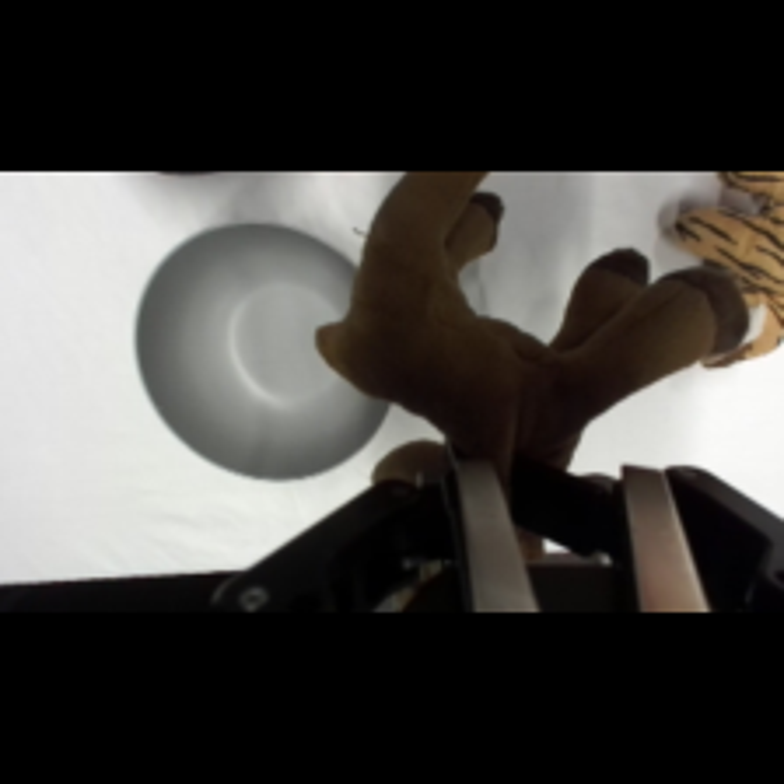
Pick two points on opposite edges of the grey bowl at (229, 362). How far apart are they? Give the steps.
Physical size ≈ 17.6 cm
Opposite edges: (223, 228), (285, 476)
Size in pixels = sqrt((285 - 223)^2 + (476 - 228)^2) = 256 px
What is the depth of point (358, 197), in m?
0.297
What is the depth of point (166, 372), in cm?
29.9
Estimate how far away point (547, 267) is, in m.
0.305
